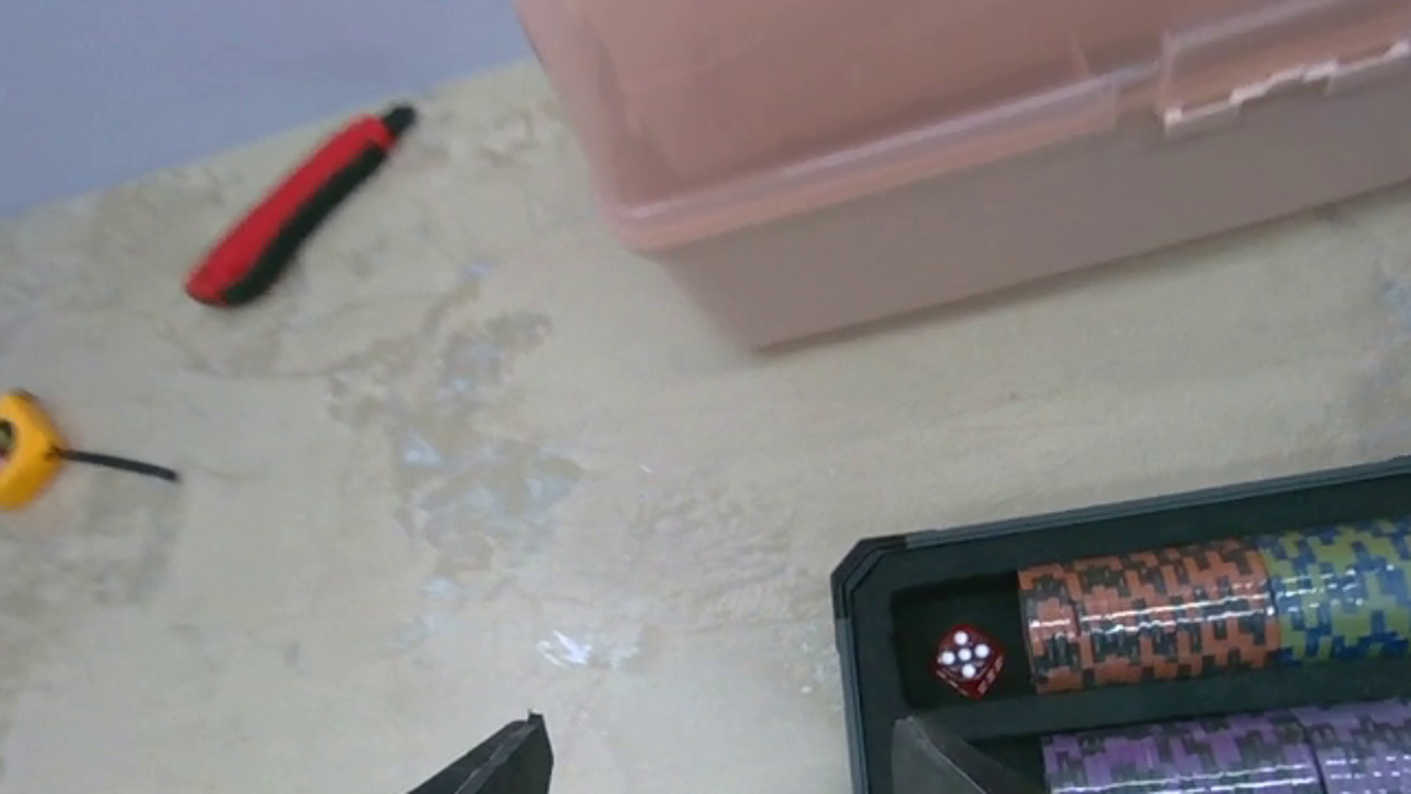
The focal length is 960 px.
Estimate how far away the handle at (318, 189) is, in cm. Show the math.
Physical size: about 15.5 cm
Endpoints: (206, 302), (402, 106)
Apparent size = sqrt((402 - 206)^2 + (302 - 106)^2) = 277 px
Depth = focal length * physical size / apparent size = 960 * 15.5 / 277 = 53.7 cm
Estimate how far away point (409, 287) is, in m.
0.499
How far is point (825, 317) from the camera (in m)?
0.392
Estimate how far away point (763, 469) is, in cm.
39.9
